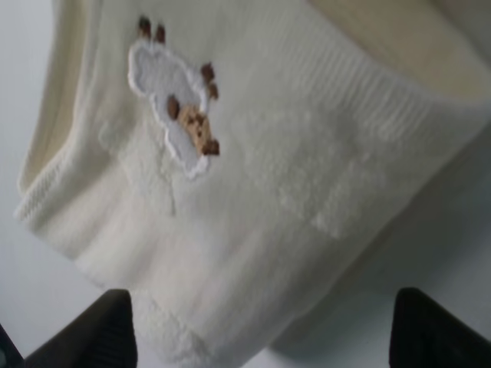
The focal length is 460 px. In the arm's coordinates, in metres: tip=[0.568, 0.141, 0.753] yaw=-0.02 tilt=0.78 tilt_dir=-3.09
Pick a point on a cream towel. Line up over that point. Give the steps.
Cream towel: at (224, 254)
Spot straight below the gripper: (313, 270)
Gap right in the picture ≈ -0.028 m
Gap up in the picture ≈ -0.004 m
Picture right, in the arm's axes = (cos(yaw), sin(yaw)) = (cos(-0.02), sin(-0.02)) = (1.000, -0.020)
Picture up, in the arm's axes = (-sin(yaw), cos(yaw)) = (0.020, 1.000)
Move = gap right × picture right + gap up × picture up = -0.028 × (1.000, -0.020) + (-0.004) × (0.020, 1.000) = (-0.028, -0.003) m
New position = tip + move = (0.568, 0.141) + (-0.028, -0.003) = (0.540, 0.138) m
Length of the move = √((-0.028)² + (-0.003)²) = 0.028 m
Lined up before the move (within 0.02 m)? 0.028 ≥ 0.02, so no
